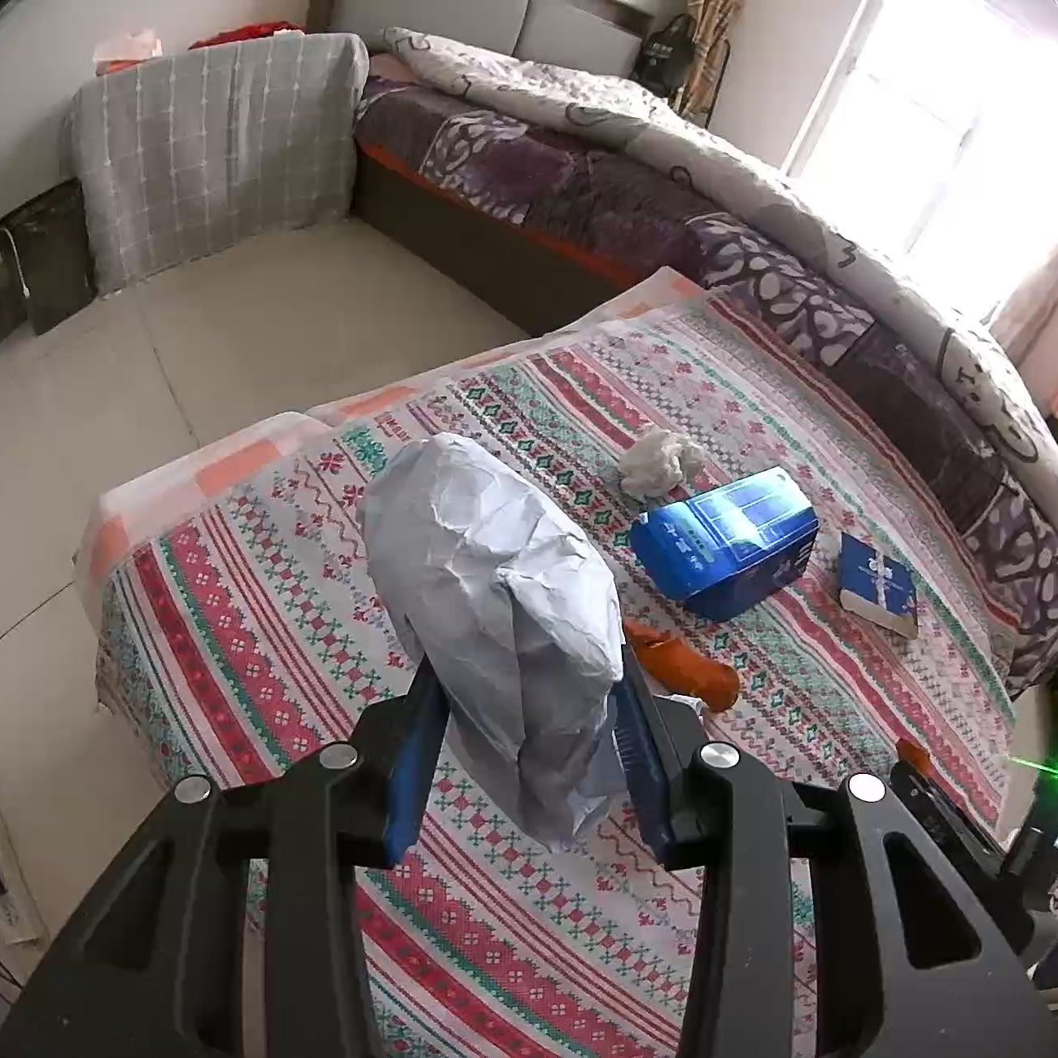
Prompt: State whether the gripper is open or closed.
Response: The gripper is partly open, with its jaws closed around a crumpled object.

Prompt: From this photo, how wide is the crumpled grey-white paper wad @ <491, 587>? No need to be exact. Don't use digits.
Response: four centimetres

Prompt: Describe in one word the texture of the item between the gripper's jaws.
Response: Crumpled

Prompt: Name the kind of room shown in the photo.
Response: A bedroom

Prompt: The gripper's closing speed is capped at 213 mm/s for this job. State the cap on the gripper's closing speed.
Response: 213 mm/s

